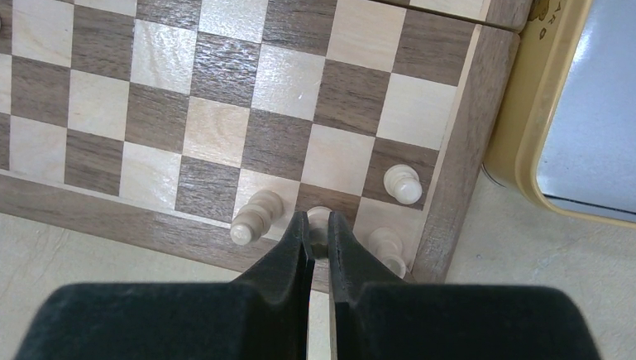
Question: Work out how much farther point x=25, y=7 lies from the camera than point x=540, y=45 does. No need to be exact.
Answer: 1 in

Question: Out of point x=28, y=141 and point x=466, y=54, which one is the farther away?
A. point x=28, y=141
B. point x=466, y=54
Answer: A

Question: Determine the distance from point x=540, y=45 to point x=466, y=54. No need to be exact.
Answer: 1 in

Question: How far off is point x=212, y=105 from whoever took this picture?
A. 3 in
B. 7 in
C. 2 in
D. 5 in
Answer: B

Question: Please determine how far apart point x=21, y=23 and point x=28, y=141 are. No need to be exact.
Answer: 2 in

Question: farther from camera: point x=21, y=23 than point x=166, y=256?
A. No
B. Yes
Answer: A

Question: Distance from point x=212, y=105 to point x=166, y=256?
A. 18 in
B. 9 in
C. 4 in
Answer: C

